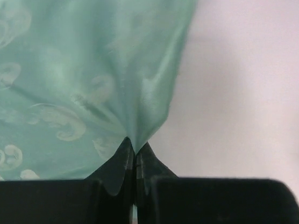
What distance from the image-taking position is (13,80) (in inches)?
8.96

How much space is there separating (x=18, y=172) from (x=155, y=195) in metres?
0.24

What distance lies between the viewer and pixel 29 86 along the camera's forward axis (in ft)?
0.75

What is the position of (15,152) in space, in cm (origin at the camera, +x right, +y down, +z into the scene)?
(-13.9, 4.2, 23.2)

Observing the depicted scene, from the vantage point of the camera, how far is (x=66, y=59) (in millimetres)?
229

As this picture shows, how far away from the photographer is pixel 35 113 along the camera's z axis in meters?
0.23

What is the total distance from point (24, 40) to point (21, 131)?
0.09 meters

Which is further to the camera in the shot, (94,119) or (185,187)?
(94,119)

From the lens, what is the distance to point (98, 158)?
236 mm

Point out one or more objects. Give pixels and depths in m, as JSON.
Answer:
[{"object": "mint-green pillowcase cloth", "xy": [72, 81], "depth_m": 0.230}]

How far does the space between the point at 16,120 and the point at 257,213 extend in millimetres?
251

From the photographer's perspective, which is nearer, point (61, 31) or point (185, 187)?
point (185, 187)

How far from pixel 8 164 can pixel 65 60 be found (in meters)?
0.12

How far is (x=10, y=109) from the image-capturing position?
230 millimetres

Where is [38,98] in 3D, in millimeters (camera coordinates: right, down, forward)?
(-113, -14, 230)

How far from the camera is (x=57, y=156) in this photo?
235mm

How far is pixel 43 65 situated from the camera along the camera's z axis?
0.748 feet
